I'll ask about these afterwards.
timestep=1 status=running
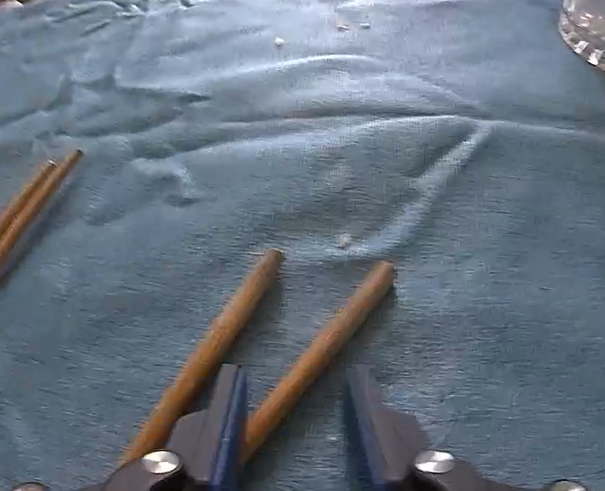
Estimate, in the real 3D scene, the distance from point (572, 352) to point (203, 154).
I'd say 0.161 m.

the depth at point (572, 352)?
That's 0.124 m.

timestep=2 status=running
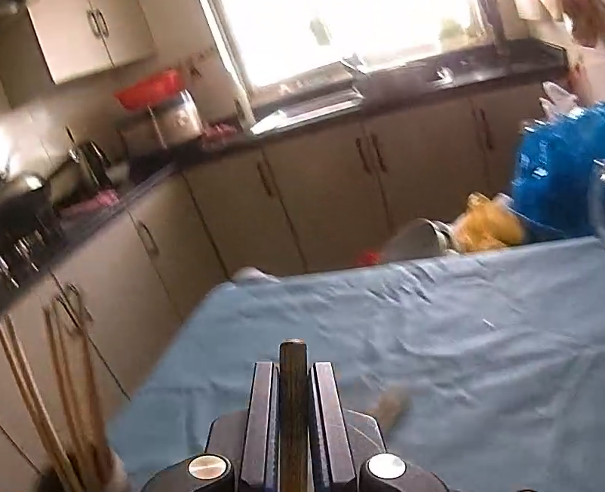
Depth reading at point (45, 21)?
The depth is 1.422 m.

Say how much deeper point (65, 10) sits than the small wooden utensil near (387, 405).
Around 1.118 m deeper.

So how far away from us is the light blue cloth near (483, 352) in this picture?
Roughly 0.426 m.

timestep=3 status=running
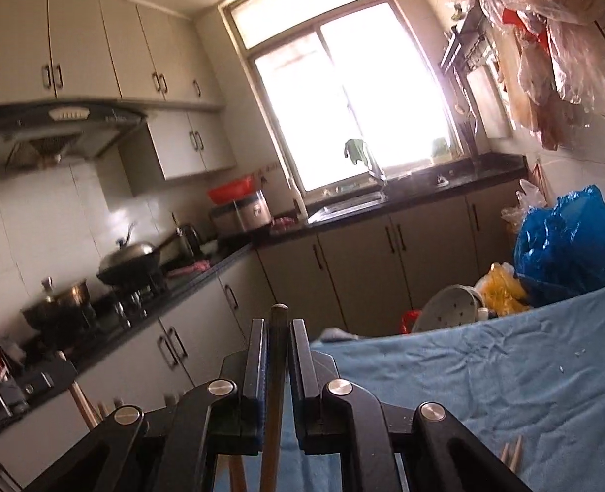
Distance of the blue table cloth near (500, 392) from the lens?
Maybe 0.277 m.

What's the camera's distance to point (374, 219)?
Around 1.357 m.

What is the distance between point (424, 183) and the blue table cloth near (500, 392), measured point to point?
Looks like 1.266 m.

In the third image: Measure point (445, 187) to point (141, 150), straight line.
About 1.541 m apart.

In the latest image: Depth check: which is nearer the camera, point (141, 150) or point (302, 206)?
Point (141, 150).

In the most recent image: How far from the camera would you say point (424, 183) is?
Estimated at 1.389 m.

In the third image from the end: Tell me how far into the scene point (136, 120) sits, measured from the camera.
I'd say 0.201 m.

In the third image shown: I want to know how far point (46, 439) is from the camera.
It's roughly 0.441 m from the lens.

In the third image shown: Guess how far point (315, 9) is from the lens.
About 1.653 m from the camera.

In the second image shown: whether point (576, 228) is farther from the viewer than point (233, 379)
Yes

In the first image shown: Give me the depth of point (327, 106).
Close to 0.192 m.

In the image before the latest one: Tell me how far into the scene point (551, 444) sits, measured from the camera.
About 0.304 m.

